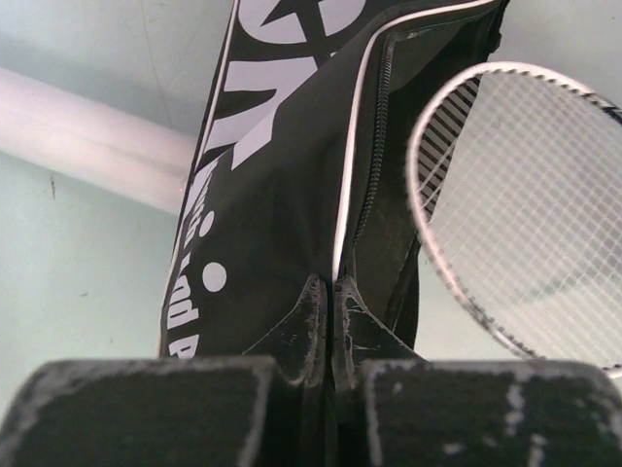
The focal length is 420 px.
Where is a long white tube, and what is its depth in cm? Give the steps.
Position in the image: (4, 111)
Endpoints: (37, 164), (63, 91)
Span in pixels = √((63 − 37)² + (164 − 91)²) = 77 px
Actual span ≈ 6.0 cm
Distance from the camera = focal length × actual span ÷ span in pixels = 420 × 6.0 ÷ 77 = 32.7 cm
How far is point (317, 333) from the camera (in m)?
0.093
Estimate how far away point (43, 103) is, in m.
0.312
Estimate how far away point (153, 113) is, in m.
0.381
